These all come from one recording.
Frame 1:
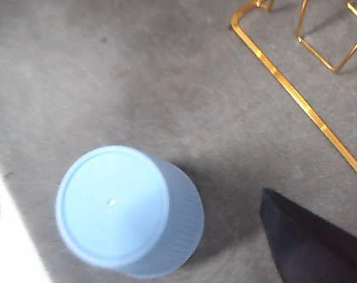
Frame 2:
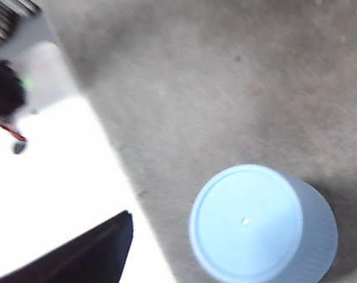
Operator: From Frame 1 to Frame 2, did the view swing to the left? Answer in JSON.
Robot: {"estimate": "yes"}
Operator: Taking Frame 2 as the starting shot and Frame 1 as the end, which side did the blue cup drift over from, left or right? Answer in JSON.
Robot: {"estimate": "right"}
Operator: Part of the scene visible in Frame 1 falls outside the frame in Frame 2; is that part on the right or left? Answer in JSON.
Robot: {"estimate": "right"}
